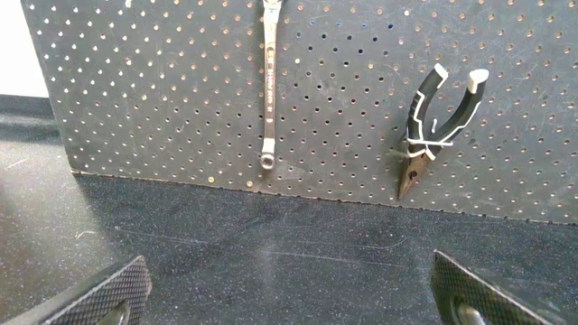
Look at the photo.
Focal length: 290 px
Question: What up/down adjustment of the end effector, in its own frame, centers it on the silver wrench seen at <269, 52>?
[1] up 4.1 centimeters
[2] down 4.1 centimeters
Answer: [1]

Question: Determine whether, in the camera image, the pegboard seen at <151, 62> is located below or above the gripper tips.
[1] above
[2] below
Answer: [1]

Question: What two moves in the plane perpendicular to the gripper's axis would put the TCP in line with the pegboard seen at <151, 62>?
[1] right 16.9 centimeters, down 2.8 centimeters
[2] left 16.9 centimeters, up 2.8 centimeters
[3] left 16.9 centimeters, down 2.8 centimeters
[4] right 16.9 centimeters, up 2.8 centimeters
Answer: [2]

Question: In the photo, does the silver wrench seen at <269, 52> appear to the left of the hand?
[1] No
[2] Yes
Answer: [2]

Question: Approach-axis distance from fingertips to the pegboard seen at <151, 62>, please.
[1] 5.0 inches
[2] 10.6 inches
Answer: [2]

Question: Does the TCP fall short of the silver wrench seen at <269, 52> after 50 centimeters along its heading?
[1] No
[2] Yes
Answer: [1]

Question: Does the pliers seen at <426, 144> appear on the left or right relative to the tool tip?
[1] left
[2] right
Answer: [2]

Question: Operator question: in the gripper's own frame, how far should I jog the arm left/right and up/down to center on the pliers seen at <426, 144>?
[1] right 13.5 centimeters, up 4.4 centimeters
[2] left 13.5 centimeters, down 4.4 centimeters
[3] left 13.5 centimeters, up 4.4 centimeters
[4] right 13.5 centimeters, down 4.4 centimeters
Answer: [4]

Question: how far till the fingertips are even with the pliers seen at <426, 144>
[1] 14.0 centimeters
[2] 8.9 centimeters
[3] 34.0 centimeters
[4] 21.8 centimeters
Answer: [4]

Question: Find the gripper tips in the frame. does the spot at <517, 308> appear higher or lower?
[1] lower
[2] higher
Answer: [1]

